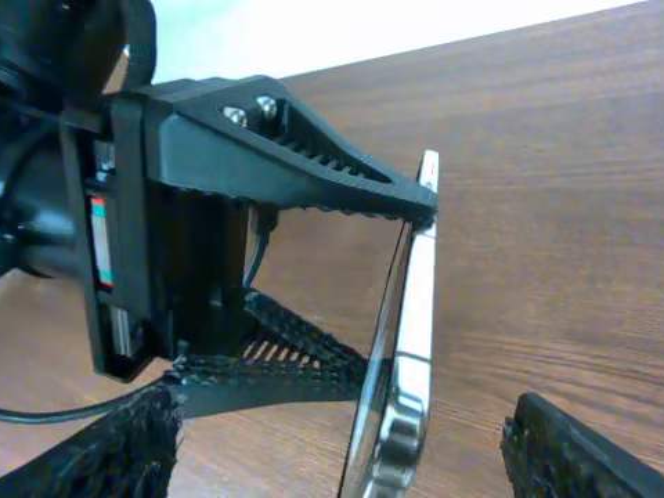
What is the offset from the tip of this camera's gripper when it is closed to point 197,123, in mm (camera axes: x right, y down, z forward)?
(-37, -66, 19)

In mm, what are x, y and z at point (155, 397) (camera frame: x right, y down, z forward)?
(-34, 29, 88)

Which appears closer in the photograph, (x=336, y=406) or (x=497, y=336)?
(x=497, y=336)

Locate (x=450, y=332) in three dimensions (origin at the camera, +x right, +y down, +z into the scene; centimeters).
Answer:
(8.3, 5.8, 31.0)

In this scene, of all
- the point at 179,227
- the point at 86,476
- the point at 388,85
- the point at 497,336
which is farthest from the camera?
the point at 388,85

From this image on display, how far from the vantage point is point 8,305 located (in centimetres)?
67.4

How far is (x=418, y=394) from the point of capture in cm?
8.0

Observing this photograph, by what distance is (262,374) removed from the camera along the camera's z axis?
164mm

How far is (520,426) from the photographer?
0.090 meters

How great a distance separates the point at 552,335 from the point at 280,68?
59.2 cm

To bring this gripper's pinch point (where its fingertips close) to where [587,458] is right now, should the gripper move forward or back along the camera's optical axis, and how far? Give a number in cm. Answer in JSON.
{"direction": "back", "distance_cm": 3.0}

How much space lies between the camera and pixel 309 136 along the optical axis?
0.148 m

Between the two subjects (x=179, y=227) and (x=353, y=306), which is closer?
(x=179, y=227)

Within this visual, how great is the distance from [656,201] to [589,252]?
2.32 inches

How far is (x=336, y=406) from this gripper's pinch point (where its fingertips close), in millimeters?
233

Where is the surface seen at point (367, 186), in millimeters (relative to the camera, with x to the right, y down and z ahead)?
(10, -18, 127)

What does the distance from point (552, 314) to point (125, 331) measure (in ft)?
0.817

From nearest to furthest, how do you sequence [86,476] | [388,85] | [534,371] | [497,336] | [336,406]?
[86,476] → [534,371] → [497,336] → [336,406] → [388,85]

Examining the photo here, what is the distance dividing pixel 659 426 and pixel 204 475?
0.292m

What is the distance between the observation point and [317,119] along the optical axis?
151 millimetres

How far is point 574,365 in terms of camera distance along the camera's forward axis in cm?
25.9

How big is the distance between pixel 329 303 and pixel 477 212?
14.5cm

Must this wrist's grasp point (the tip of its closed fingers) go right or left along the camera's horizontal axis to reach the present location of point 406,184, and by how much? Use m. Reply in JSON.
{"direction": "right", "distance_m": 0.020}

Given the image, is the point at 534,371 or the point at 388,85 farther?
the point at 388,85

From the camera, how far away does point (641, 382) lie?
0.779 feet

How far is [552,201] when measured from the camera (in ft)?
1.116

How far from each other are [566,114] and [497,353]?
0.238 meters
